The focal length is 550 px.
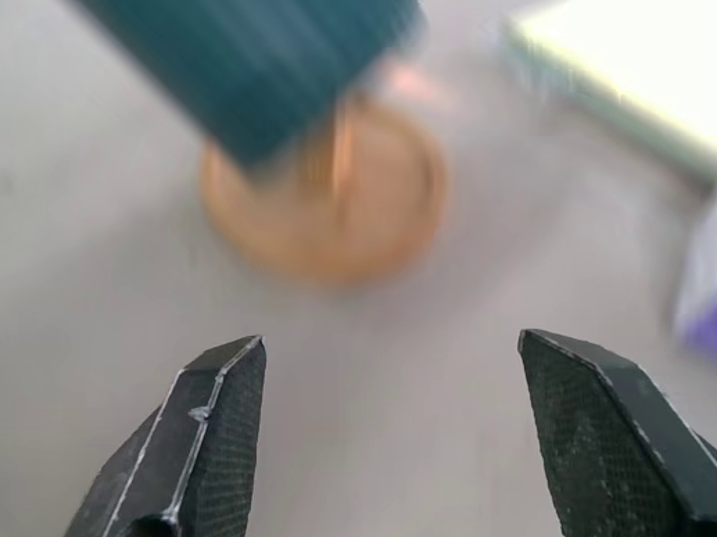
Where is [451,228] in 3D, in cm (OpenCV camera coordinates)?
(4.6, -2.0, 27.4)

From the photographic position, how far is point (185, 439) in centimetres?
6.4

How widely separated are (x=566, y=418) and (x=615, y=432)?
14 mm

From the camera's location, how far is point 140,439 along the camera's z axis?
67mm

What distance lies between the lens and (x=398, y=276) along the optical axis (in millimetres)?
253

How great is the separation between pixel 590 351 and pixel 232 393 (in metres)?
0.053

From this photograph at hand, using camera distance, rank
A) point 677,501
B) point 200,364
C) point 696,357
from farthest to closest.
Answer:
point 696,357 → point 200,364 → point 677,501

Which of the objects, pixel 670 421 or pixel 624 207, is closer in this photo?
pixel 670 421

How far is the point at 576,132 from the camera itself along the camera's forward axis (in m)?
0.323

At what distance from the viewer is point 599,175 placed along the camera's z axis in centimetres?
30.4

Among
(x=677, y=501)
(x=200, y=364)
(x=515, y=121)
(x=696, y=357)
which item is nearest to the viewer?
(x=677, y=501)

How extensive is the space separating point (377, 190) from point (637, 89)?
16.9cm

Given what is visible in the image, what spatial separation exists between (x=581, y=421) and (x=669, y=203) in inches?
10.24

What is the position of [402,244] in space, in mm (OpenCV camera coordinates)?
(21, -11, 263)

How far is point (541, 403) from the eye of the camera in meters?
0.094

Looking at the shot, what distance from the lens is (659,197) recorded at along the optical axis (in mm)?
296

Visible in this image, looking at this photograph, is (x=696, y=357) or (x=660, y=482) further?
(x=696, y=357)

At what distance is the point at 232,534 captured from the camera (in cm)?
7.1

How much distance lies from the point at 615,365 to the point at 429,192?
210 millimetres

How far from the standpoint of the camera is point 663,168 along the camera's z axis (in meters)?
0.310

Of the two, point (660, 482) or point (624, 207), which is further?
point (624, 207)

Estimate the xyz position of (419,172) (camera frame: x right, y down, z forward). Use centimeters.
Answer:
(3.1, -4.9, 28.6)

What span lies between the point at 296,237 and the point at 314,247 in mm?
10
